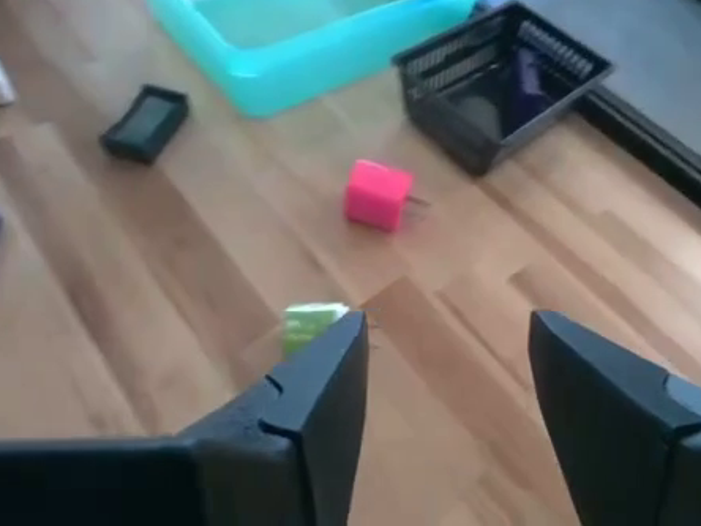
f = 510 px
The alignment correction needed for the black basket at (502, 73) in the end effector's frame is 7.3 cm to the right and 3.6 cm up.
To reach the pink block at (379, 185), the hand has to go left.
The black basket at (502, 73) sits 46.2 cm from the camera.
The gripper's remaining advance to be level with the pink block at (379, 185) is 22.9 cm.
